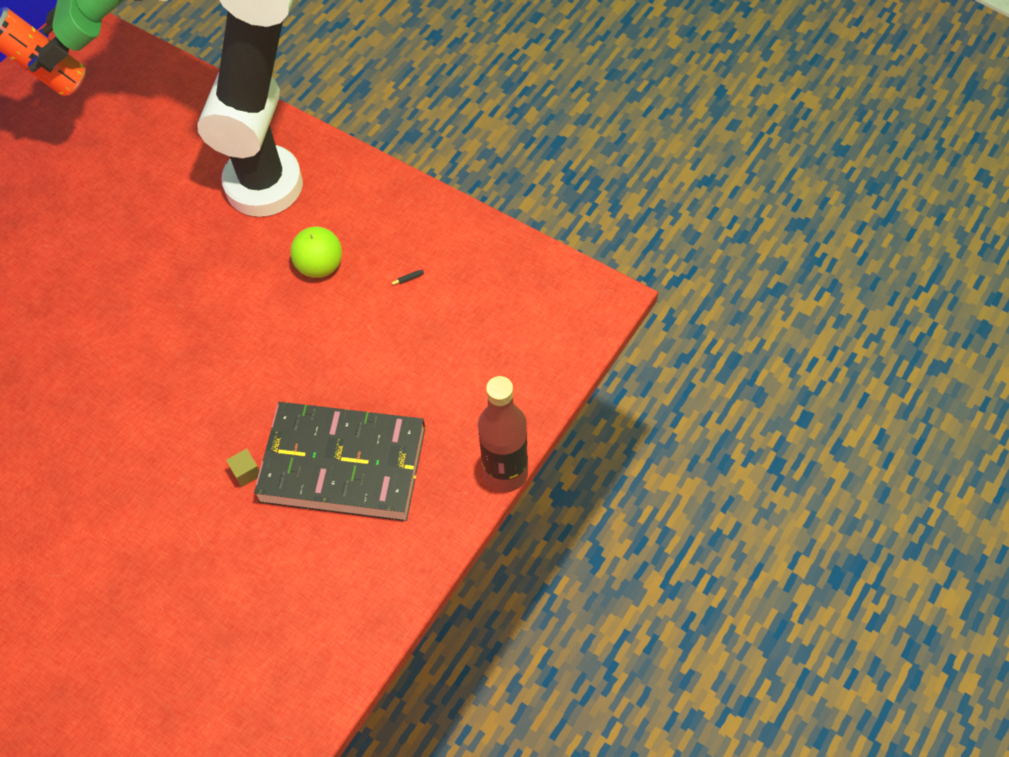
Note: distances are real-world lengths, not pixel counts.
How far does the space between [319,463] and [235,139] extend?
0.471 meters

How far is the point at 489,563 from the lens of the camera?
220.2 cm

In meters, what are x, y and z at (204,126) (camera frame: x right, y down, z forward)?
(-0.413, -0.347, 1.614)

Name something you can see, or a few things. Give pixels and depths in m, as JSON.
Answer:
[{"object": "book", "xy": [340, 461], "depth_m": 1.531}, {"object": "bottle", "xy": [503, 438], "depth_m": 1.407}]

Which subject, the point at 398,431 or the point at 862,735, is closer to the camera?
the point at 398,431

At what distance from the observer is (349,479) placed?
1518 mm

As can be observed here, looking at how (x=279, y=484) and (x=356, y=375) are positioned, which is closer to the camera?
(x=279, y=484)

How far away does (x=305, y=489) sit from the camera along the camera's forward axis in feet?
4.965

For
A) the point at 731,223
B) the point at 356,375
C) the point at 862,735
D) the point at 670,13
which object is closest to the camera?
the point at 356,375

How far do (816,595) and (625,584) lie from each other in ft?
1.152

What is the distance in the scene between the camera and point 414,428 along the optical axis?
155.1cm

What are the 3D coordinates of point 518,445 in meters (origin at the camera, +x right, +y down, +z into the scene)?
(0.017, 0.082, 1.429)

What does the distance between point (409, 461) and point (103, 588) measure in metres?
0.419

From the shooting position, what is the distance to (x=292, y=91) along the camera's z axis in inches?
110.06

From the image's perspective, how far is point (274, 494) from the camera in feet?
4.958

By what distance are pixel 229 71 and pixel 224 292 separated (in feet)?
1.081

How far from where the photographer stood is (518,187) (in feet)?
8.642

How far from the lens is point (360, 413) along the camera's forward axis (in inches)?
61.61
